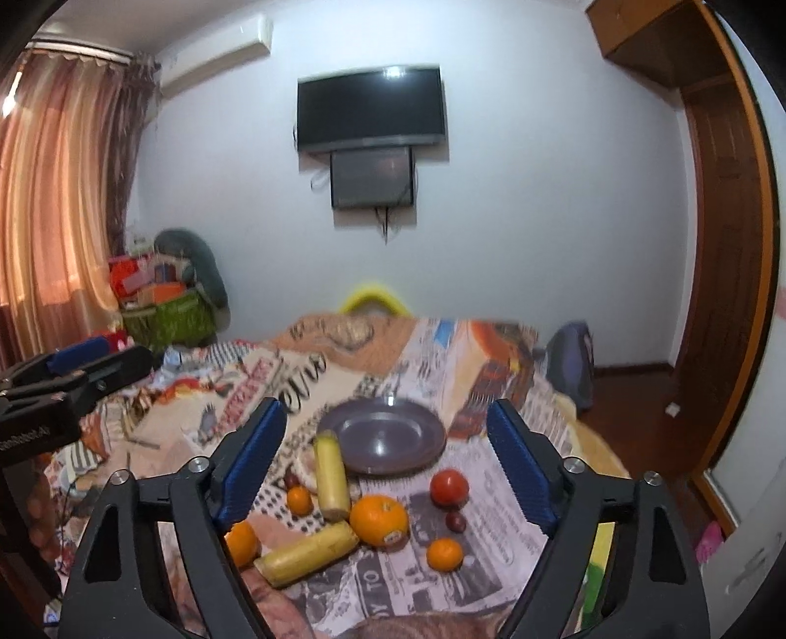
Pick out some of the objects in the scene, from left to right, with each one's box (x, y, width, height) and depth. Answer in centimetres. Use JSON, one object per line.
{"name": "green bag", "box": [122, 289, 94, 64], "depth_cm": 143.4}
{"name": "orange fruit", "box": [225, 521, 34, 47], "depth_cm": 21.8}
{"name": "yellow sugarcane piece", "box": [254, 522, 106, 66], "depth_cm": 20.4}
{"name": "orange fruit", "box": [286, 486, 27, 31], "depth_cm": 29.8}
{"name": "black flat-screen television", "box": [297, 66, 149, 86], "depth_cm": 117.3}
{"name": "yellow sugarcane piece", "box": [314, 431, 37, 92], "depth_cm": 30.1}
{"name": "gray plate", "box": [317, 397, 130, 78], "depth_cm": 44.9}
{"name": "orange fruit", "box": [349, 494, 60, 54], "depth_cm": 25.8}
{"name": "orange fruit", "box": [426, 538, 38, 34], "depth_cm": 23.2}
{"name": "red tomato", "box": [430, 468, 39, 40], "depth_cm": 31.0}
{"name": "dark red grape", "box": [445, 511, 22, 22], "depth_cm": 28.4}

